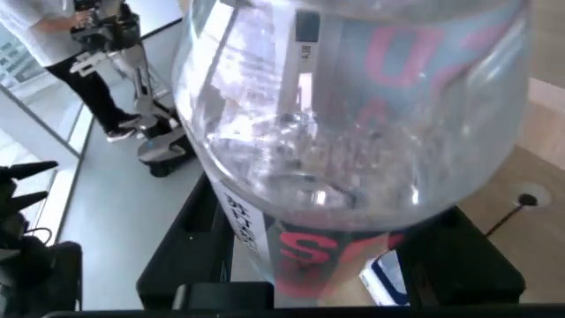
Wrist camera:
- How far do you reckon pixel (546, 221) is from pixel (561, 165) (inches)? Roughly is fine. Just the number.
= 4
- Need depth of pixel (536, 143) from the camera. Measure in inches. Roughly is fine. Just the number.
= 18
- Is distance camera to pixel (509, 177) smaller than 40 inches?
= yes
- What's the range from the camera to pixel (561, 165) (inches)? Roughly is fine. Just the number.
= 18
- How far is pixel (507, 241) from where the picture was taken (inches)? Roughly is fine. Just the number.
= 17
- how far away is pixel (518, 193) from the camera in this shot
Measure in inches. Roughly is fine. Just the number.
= 19
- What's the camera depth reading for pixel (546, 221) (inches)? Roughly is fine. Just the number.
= 17
